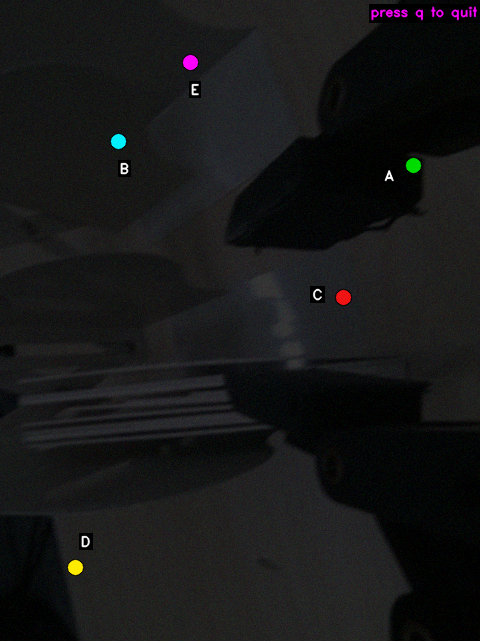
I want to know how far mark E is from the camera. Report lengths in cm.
Around 30 cm.
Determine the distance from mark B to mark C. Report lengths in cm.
Around 15 cm.
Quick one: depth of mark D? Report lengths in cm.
Around 38 cm.
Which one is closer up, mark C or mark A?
Mark A.
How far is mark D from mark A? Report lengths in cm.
Around 43 cm.
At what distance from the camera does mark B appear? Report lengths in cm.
Around 24 cm.
